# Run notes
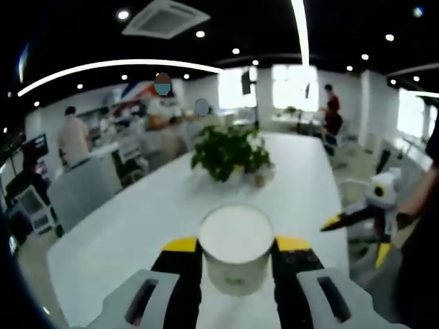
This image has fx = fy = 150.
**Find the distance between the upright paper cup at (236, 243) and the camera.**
It's about 0.085 m away.

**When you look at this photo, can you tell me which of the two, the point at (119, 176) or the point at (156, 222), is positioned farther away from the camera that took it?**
The point at (119, 176) is further away.

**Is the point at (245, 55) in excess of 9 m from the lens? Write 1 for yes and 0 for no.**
0

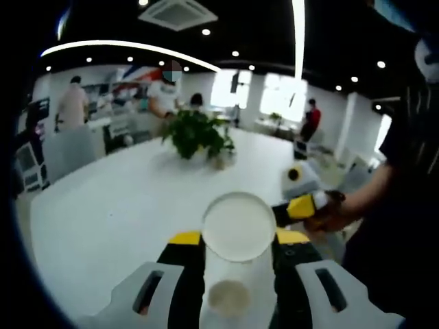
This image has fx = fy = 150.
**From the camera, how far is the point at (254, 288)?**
Roughly 0.275 m from the viewpoint.

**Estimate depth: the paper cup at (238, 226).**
Close to 0.096 m.

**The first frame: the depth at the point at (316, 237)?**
Estimated at 0.413 m.

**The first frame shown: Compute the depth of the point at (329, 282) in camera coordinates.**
I'd estimate 0.039 m.

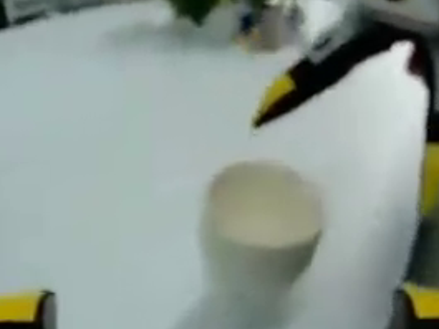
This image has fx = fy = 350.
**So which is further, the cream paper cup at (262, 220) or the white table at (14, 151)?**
It would be the white table.

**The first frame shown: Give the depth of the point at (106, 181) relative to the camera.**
It's 2.095 m away.

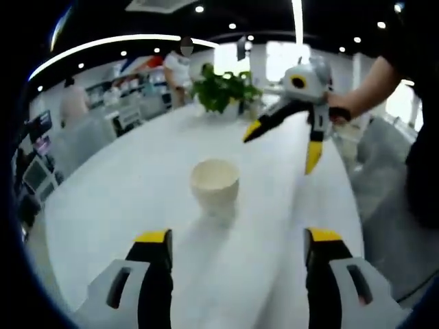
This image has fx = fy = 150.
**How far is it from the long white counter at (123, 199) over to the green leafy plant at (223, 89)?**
Straight line: 0.599 m.

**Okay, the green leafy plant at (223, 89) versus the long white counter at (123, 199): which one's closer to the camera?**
The long white counter is nearer the lens.

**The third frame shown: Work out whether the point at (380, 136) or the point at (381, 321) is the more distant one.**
The point at (380, 136) is farther.

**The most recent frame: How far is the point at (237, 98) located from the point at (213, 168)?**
Best guess: 0.614 m.

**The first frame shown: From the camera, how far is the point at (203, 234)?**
It's roughly 0.093 m from the lens.

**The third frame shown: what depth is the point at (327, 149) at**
I'd estimate 0.467 m.

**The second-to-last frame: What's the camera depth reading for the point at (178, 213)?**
0.346 m, roughly.

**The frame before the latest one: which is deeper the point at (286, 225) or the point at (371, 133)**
It would be the point at (371, 133).

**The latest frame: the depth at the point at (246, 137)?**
Maybe 0.268 m.

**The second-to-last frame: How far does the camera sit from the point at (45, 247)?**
0.291 m or so.

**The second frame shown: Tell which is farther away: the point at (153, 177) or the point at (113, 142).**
The point at (113, 142) lies farther out.

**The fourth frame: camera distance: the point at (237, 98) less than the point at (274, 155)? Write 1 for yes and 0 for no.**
0

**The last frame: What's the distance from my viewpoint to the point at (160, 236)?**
About 0.089 m.

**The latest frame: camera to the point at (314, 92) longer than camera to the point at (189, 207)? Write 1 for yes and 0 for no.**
0

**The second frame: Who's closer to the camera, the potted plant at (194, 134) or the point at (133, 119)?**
Pretty sure it's the potted plant at (194, 134).

